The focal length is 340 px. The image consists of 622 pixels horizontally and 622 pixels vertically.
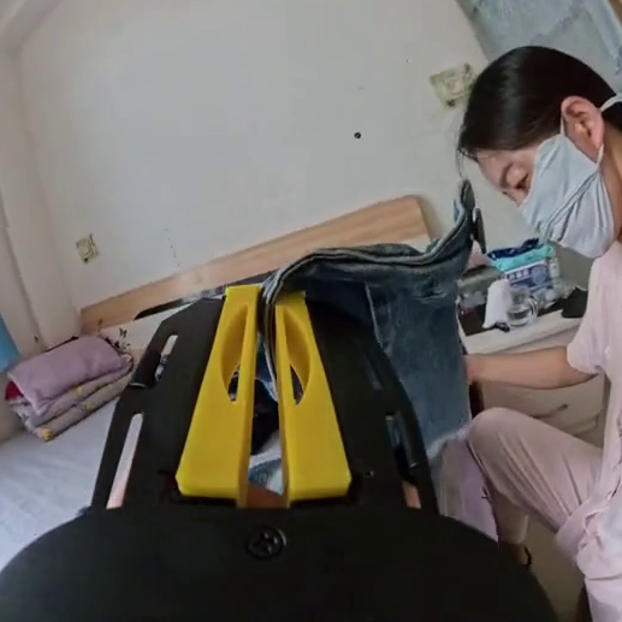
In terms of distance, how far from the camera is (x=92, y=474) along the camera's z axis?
102.5cm

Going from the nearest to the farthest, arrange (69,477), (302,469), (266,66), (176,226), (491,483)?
(302,469) → (491,483) → (69,477) → (266,66) → (176,226)

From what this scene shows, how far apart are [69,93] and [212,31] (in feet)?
3.867

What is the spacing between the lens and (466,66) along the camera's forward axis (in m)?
1.138

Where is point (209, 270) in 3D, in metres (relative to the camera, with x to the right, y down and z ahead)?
(-0.522, -0.208, 1.689)

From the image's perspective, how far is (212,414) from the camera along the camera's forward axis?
7.5 centimetres

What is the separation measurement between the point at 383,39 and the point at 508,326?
4.257 feet

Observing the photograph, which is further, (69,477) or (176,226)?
(176,226)

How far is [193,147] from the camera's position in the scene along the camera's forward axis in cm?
153.3

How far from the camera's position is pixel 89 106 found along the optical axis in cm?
159.9

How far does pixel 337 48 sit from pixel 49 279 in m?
2.297

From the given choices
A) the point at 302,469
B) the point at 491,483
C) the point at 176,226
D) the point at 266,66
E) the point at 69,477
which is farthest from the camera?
the point at 176,226

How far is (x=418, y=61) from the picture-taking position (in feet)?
3.868

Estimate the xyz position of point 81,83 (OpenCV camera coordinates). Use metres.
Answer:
(-1.495, -1.480, 1.564)

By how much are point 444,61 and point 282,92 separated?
29.61 inches

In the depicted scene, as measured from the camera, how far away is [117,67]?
1483 mm

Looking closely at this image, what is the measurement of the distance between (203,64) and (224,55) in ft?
0.411

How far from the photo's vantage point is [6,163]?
5.296ft

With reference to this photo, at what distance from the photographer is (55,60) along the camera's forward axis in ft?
5.075

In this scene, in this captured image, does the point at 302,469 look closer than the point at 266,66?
Yes

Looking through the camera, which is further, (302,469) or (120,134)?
(120,134)

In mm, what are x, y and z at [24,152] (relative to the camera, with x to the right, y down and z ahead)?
(-2107, -1137, 1739)

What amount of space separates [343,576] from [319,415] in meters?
0.038
